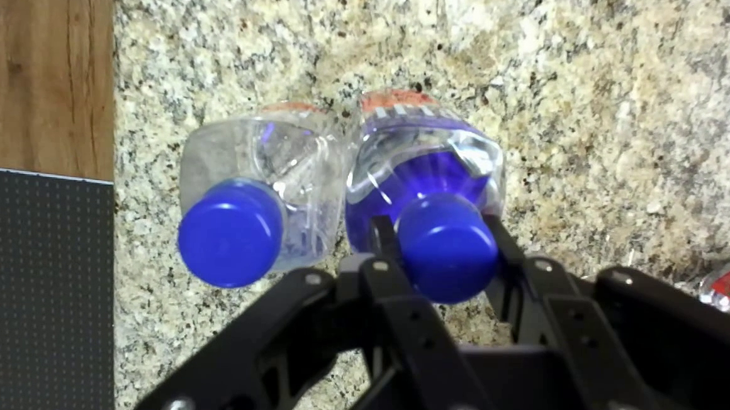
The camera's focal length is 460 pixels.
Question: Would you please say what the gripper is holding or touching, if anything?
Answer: The gripper's black fingers are around the blue-capped bottle on the right, near its cap.

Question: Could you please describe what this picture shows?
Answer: A black gripper reaches toward two clear plastic bottles with blue caps on a speckled stone-like surface, one looking empty and the other containing blue-purple liquid.

Question: How much distance separates the camera from the spot at [146, 212]? (Unit: cm) Reply in plain English.
Answer: Close to 31.7 cm.

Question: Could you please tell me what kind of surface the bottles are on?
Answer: A speckled, granite-like surface

Question: What's the range from the camera to the granite counter near [578, 102]? (Unit: cm) Reply in plain English.
Answer: Close to 30.8 cm.

